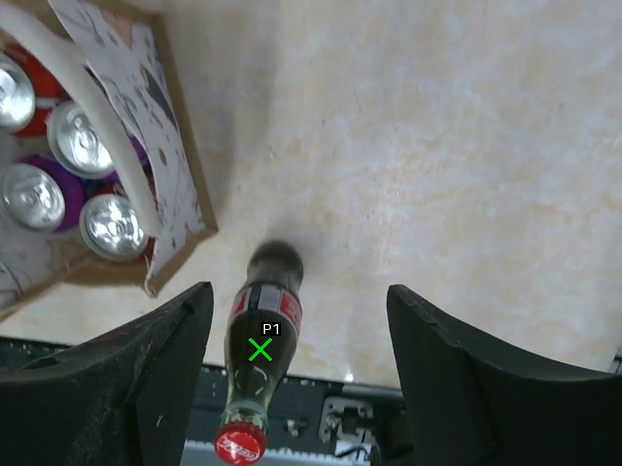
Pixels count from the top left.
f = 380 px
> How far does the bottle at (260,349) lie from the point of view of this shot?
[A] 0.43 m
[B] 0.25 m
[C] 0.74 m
[B]
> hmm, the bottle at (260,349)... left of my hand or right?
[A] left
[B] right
[A]
